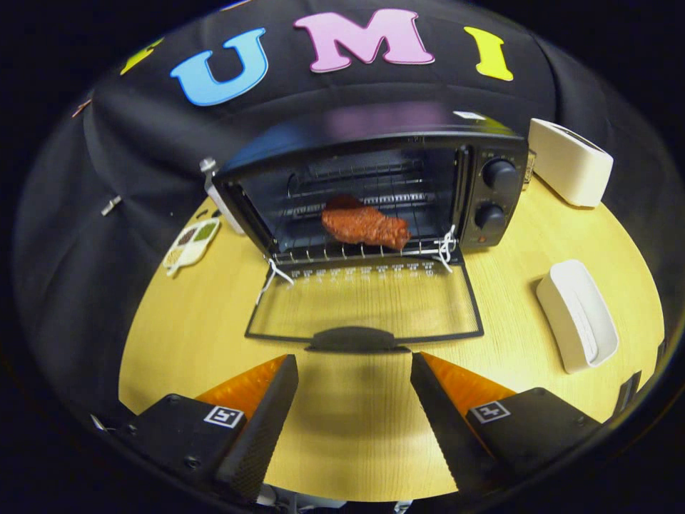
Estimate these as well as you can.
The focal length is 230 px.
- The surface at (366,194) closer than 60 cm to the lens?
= yes
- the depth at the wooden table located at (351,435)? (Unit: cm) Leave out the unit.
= 17.0
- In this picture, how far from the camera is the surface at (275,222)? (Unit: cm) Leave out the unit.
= 31.8
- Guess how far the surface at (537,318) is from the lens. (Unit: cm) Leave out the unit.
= 19.0
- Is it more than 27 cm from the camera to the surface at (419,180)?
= yes
